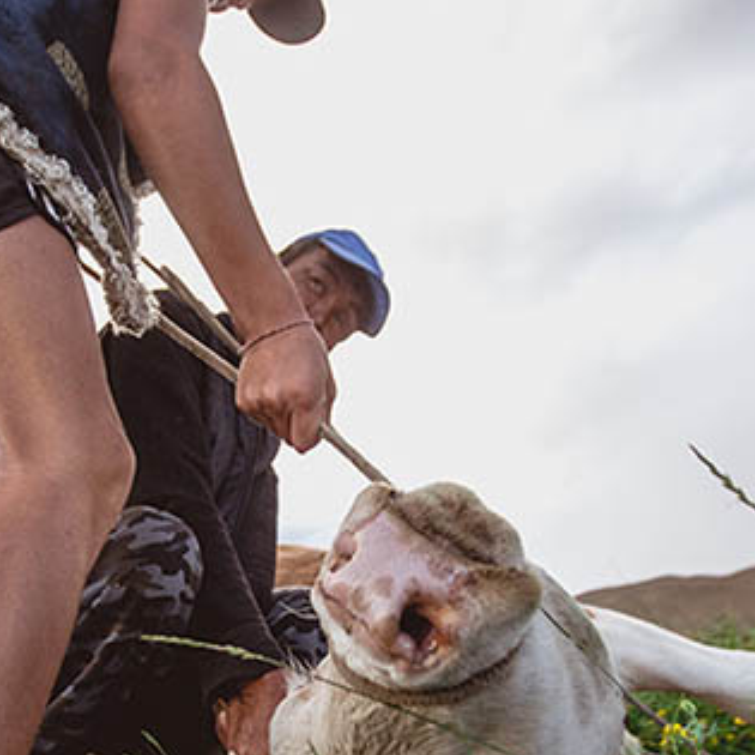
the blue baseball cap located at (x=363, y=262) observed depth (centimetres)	186.9
